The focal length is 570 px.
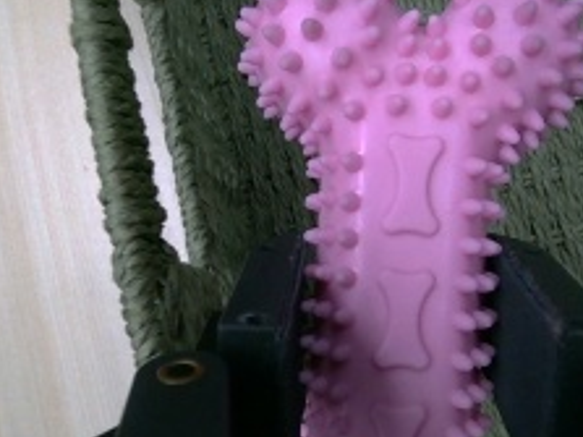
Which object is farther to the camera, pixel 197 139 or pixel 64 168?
pixel 64 168

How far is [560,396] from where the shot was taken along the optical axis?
0.215 ft

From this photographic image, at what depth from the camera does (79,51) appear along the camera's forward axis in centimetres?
12.4

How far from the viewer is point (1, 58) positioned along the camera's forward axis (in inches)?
10.54

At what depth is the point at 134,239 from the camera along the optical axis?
117 millimetres

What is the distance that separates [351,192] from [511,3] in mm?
33

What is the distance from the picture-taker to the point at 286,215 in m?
0.229

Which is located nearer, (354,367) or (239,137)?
(354,367)

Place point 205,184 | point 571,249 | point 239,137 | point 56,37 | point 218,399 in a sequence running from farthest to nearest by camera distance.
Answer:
point 56,37 → point 239,137 → point 571,249 → point 205,184 → point 218,399

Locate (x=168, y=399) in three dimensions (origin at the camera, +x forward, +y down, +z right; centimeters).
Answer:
(6.2, 1.9, -1.3)

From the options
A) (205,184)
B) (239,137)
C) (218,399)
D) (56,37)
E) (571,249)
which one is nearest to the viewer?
(218,399)

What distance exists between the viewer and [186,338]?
12.5 centimetres

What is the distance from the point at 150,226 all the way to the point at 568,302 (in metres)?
0.084

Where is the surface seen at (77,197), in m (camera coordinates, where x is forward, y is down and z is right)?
(0.253, -0.009, -0.092)

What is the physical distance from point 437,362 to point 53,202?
221 mm

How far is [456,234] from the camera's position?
0.073 metres

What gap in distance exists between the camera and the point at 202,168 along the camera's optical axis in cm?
17.8

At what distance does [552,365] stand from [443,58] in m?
0.041

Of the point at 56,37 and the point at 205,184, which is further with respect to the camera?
the point at 56,37

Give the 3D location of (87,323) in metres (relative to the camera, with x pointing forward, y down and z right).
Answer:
(0.246, 0.044, -0.085)

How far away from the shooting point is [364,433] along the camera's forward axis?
0.241 feet

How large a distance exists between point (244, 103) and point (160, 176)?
4.7cm
